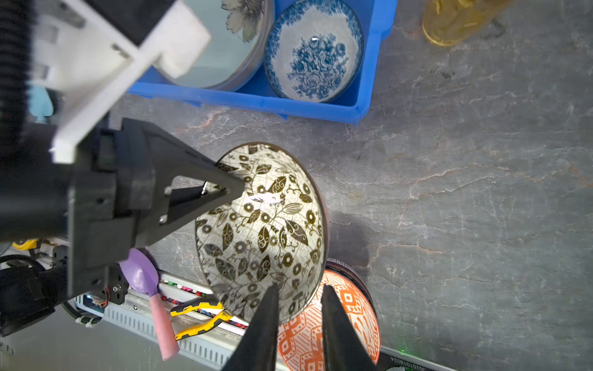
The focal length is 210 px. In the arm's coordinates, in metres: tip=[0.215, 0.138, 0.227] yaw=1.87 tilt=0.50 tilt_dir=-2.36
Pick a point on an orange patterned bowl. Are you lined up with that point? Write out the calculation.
Orange patterned bowl: pixel (299, 334)
Spot straight below the gripper: (318, 248)
Error right in the picture ≈ -0.038 m
Error up in the picture ≈ -0.135 m
Picture right, in the arm's axes = (cos(yaw), sin(yaw)) = (cos(1.87), sin(1.87)) = (-0.295, 0.956)
Picture up, in the arm's axes = (-sin(yaw), cos(yaw)) = (-0.956, -0.295)
Move = error right * picture right + error up * picture up = -0.038 * (-0.295, 0.956) + (-0.135) * (-0.956, -0.295) = (0.140, 0.003) m
Target = tip + move = (0.215, 0.138) + (0.140, 0.003) = (0.355, 0.141) m
Length of the move = sqrt(0.140^2 + 0.003^2) = 0.140 m
Lined up (within 0.02 m)? 0.140 >= 0.02, so no
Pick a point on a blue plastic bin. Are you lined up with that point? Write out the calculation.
Blue plastic bin: pixel (246, 99)
Spot straight below the gripper: (318, 248)
Error right in the picture ≈ -0.087 m
Error up in the picture ≈ 0.126 m
Picture right, in the arm's axes = (cos(yaw), sin(yaw)) = (cos(1.87), sin(1.87)) = (-0.295, 0.956)
Picture up, in the arm's axes = (-sin(yaw), cos(yaw)) = (-0.956, -0.295)
Move = error right * picture right + error up * picture up = -0.087 * (-0.295, 0.956) + 0.126 * (-0.956, -0.295) = (-0.095, -0.120) m
Target = tip + move = (0.215, 0.138) + (-0.095, -0.120) = (0.120, 0.018) m
Length of the move = sqrt((-0.095)^2 + (-0.120)^2) = 0.153 m
Lined up (within 0.02 m)? 0.153 >= 0.02, so no
